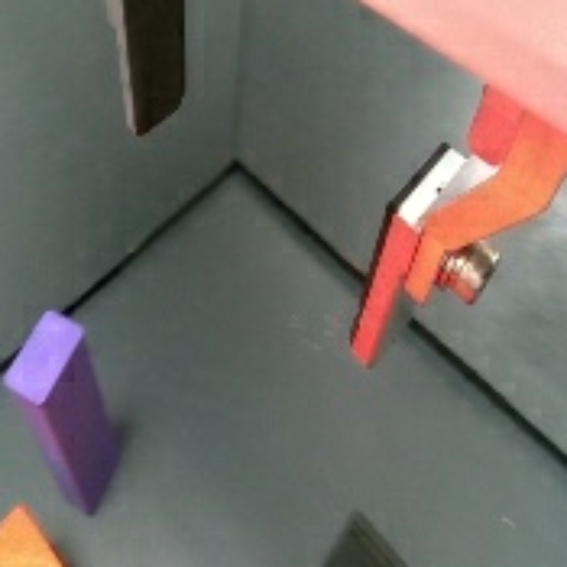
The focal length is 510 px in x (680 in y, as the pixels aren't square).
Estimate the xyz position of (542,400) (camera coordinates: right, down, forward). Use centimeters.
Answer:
(15.3, 5.2, 31.9)

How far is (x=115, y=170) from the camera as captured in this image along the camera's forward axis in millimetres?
350

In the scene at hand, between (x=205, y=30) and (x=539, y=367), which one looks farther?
(x=205, y=30)

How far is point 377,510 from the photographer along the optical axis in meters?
0.293

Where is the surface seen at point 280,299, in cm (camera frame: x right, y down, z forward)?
(-0.3, 0.9, 35.9)

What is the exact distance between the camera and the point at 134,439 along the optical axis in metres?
0.298

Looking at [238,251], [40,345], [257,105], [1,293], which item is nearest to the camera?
[40,345]

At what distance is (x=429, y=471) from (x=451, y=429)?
0.028 meters

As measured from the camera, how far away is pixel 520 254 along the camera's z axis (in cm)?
32.6

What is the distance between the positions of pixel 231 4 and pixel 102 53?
116mm

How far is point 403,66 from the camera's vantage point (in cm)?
36.0

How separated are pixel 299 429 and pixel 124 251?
156 mm

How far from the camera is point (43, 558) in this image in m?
0.213

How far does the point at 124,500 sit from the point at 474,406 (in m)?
0.220

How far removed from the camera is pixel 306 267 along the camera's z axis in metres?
0.376

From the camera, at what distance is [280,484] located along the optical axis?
0.294 metres

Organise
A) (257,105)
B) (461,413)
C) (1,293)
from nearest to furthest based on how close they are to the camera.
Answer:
(1,293), (461,413), (257,105)

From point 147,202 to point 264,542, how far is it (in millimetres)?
198

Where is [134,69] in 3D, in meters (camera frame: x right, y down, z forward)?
(-0.038, -0.041, 0.126)

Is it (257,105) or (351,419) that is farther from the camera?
(257,105)

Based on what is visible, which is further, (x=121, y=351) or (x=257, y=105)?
(x=257, y=105)

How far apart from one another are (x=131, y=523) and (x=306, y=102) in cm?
25.5

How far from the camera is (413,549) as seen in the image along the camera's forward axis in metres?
0.285
